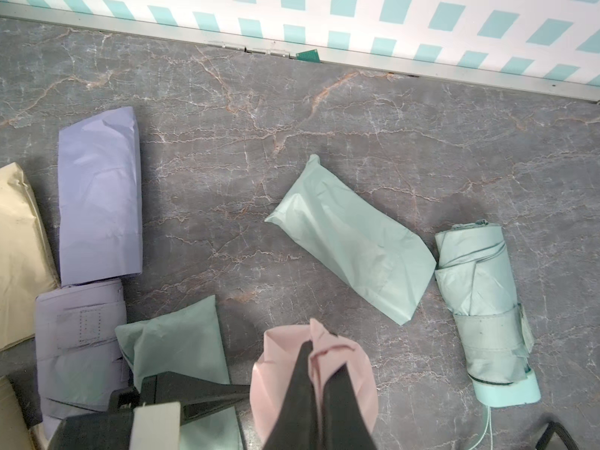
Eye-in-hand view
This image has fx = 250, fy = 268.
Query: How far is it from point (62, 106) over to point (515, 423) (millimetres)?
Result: about 607 millimetres
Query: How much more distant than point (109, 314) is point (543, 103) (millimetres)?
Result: about 50 millimetres
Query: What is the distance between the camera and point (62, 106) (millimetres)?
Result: about 322 millimetres
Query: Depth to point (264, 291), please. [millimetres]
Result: about 278 millimetres
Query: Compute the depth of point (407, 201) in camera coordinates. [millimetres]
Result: about 288 millimetres
